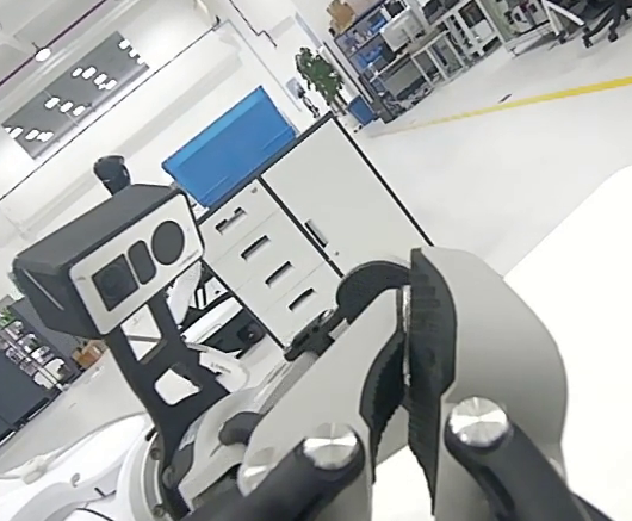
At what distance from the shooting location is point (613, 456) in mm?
311

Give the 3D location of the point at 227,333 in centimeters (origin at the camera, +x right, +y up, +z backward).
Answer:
(-46.9, -36.9, -303.6)

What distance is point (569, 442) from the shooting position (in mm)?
343

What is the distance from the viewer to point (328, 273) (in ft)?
6.495

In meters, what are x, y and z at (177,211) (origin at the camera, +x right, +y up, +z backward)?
(-0.056, 0.021, -0.235)

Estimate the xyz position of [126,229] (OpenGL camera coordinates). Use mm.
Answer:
(-70, 12, -217)

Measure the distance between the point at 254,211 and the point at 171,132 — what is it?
4630 mm

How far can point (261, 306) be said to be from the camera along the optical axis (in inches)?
78.46

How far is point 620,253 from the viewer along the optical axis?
46.0 cm

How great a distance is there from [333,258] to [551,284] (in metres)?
1.487

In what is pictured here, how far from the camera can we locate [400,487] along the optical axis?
432mm

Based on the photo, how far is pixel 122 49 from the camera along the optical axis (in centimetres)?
621.5

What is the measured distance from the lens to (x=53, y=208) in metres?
5.976

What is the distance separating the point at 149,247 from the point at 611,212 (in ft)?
1.488

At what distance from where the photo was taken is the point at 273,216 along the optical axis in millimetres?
1974
